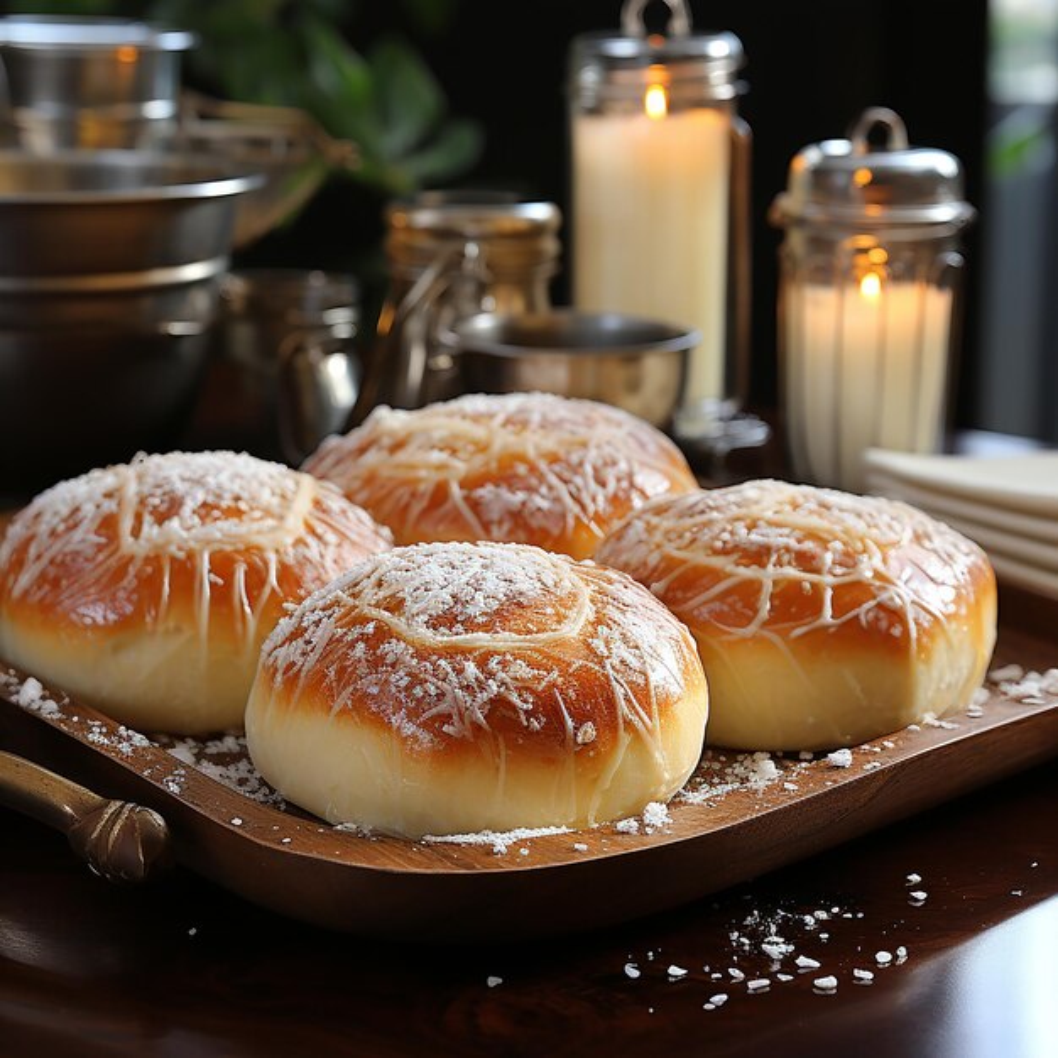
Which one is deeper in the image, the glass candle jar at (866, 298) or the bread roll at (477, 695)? the glass candle jar
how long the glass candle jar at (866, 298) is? 14.3 cm
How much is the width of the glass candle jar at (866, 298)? 6.7 cm
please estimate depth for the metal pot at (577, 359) 91.6 cm
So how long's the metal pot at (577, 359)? 8.5 cm
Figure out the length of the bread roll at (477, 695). 11.8 cm
